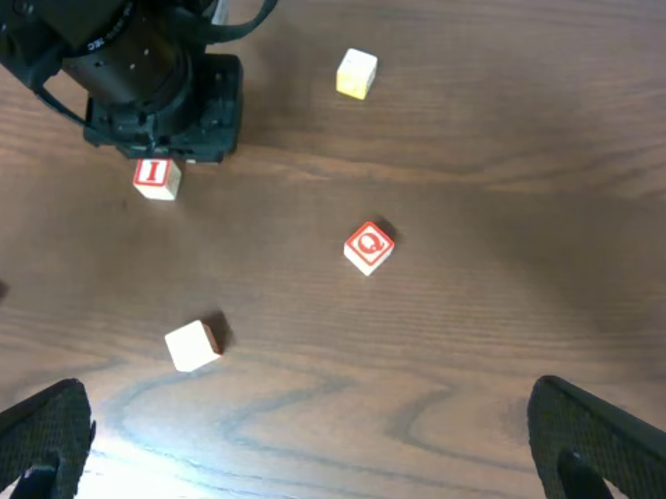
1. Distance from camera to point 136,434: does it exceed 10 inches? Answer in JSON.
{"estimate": true}
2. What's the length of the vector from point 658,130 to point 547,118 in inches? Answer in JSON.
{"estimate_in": 4.0}
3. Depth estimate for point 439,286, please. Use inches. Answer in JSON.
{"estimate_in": 15.6}
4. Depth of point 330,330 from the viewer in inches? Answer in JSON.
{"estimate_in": 15.2}
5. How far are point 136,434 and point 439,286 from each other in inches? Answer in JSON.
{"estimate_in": 11.1}
